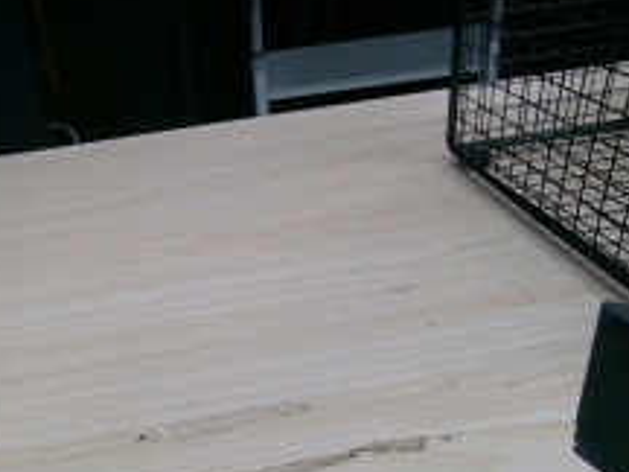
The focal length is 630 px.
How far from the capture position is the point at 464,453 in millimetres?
191

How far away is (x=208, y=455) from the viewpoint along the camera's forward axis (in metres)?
0.190

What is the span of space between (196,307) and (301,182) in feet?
0.436

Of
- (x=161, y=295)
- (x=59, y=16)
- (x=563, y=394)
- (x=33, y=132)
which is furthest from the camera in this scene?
(x=59, y=16)

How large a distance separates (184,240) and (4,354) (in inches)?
4.27

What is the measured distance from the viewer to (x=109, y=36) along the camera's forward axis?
1.653 meters

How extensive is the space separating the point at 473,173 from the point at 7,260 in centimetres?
25.8

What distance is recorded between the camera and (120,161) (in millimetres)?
419

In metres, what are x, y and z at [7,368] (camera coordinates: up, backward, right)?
(-0.052, -0.231, -0.120)

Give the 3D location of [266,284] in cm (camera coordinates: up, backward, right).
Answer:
(-2.1, -28.0, -2.2)

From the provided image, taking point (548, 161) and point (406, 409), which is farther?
point (548, 161)

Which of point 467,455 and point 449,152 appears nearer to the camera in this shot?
point 467,455

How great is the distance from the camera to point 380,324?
0.250 metres

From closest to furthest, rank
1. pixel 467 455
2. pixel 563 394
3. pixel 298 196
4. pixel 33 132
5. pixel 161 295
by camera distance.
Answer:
pixel 467 455
pixel 563 394
pixel 161 295
pixel 298 196
pixel 33 132

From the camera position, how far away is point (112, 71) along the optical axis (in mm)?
1690

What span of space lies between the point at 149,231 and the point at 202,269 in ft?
0.175

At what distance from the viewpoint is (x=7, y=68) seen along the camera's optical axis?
4.026 ft

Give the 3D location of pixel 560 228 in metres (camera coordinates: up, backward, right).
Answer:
(0.002, -0.298, 0.107)

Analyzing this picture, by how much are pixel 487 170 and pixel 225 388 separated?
20.4 centimetres

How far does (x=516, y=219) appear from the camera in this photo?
32.3cm

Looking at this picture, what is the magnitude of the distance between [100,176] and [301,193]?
13.6cm

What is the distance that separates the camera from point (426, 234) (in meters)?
0.313

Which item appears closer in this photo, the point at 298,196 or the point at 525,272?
the point at 525,272
